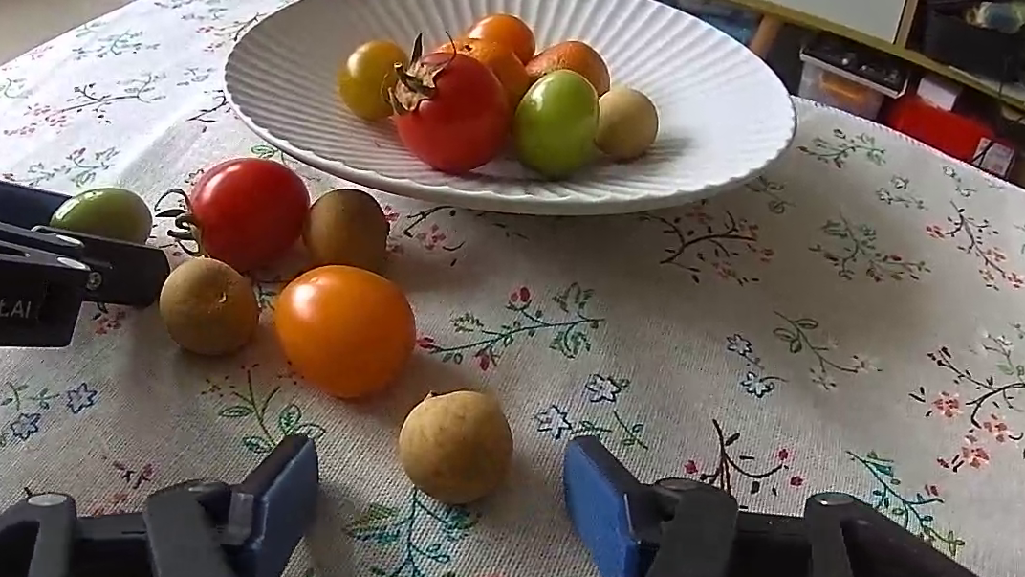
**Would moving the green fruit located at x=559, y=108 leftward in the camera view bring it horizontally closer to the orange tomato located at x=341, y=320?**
yes

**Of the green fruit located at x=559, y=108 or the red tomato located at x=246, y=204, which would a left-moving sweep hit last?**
the red tomato

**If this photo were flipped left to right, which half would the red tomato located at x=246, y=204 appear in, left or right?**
right

